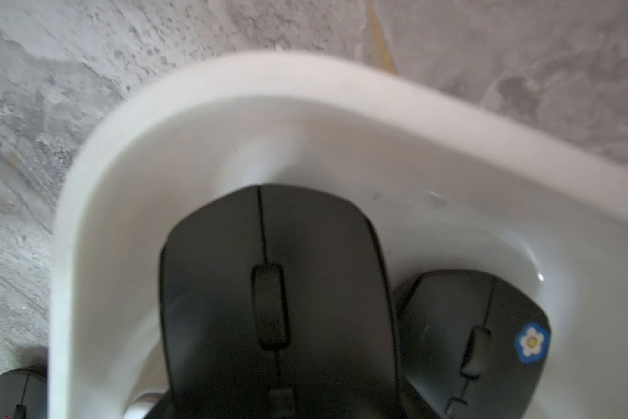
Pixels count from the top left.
**Question:** If a photographer sorted just the black mouse @ (19, 396) and the flower-sticker mouse @ (532, 338) into near and far layers, would the black mouse @ (19, 396) go in the background or the foreground?
**Answer:** the background

**Question:** In a frame centered on the flower-sticker mouse @ (532, 338) with image x pointing right, is the x coordinate of the black mouse @ (19, 396) negative or positive?
**Answer:** negative

**Question:** If the black mouse @ (19, 396) were nudged slightly to the left from the camera's view, would the black mouse @ (19, 396) and the flower-sticker mouse @ (532, 338) end up further apart or closer together?
**Answer:** further apart

